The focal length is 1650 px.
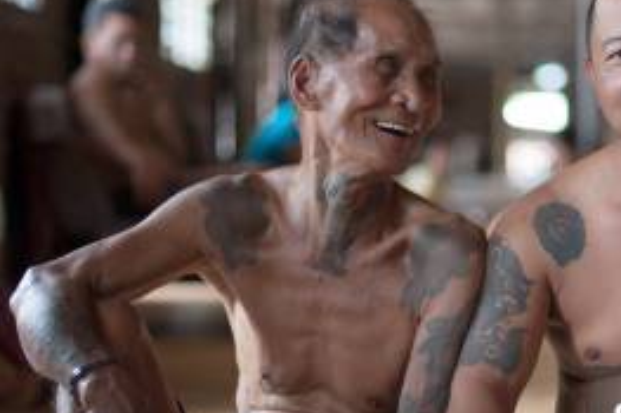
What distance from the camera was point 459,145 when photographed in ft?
105

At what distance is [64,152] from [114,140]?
25 centimetres

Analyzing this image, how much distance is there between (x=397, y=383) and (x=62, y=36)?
6269 millimetres

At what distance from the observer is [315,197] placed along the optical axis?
2.84 m

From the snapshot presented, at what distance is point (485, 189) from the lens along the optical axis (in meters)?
22.5

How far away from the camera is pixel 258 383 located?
2913mm

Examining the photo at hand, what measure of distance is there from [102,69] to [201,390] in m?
2.07

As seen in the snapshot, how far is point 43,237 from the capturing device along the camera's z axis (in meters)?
7.16

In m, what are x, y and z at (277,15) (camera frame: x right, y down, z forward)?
(-0.39, -2.30, 20.09)

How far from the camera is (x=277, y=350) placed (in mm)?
2860

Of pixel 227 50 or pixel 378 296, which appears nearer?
pixel 378 296

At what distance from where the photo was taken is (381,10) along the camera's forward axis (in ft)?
9.11

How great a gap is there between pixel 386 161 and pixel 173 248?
39cm

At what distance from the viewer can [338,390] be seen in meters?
2.85

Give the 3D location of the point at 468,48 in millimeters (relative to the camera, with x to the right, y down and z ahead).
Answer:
(3034, -3038, 31624)

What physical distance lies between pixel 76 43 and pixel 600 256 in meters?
6.60

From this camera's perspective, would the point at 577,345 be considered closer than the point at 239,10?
Yes

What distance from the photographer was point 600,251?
273 centimetres

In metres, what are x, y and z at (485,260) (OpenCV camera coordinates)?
(0.30, 0.09, 2.78)

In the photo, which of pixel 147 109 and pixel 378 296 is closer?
pixel 378 296

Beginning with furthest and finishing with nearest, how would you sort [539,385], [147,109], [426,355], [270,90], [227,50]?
[270,90] > [227,50] > [147,109] > [539,385] > [426,355]

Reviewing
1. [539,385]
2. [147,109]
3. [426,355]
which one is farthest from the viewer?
[147,109]

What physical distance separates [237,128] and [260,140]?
6756mm
